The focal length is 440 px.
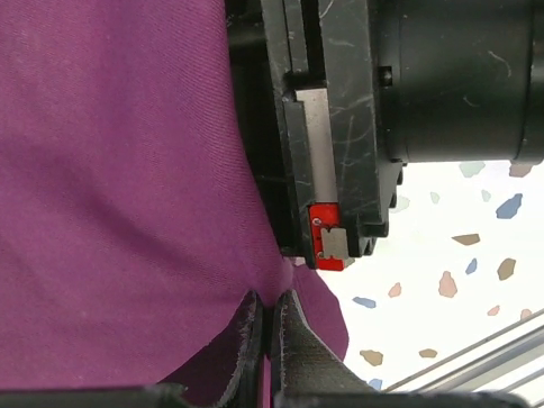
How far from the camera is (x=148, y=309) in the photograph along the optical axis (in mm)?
187

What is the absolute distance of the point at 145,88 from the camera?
15.2 cm

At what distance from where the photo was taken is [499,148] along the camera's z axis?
105 mm

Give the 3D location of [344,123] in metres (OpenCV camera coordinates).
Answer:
(0.017, -0.018, 0.100)

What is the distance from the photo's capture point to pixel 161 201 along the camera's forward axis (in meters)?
0.167

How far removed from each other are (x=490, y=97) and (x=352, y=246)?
0.048 meters

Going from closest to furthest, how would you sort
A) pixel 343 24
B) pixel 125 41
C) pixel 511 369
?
pixel 343 24
pixel 125 41
pixel 511 369

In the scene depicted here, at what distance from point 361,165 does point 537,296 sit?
9.49 inches

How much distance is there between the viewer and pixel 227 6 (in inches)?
4.80

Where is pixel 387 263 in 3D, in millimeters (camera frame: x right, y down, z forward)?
(68, 35, 255)

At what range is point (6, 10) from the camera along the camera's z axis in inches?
6.53

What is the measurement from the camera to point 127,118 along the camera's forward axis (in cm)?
16.4

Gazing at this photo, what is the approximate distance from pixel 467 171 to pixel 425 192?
0.026m

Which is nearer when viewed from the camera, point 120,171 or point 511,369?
point 120,171

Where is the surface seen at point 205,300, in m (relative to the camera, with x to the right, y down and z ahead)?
(-0.028, 0.040, 0.183)

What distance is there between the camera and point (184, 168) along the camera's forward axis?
0.152 m

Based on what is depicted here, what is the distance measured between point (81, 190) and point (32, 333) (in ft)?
0.219

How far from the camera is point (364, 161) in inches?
4.00

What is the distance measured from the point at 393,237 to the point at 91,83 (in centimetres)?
17.2

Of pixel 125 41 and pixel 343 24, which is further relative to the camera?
pixel 125 41

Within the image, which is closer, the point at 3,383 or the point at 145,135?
the point at 145,135

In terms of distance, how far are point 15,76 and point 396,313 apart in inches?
9.07

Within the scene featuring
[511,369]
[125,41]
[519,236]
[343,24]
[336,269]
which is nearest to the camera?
[343,24]
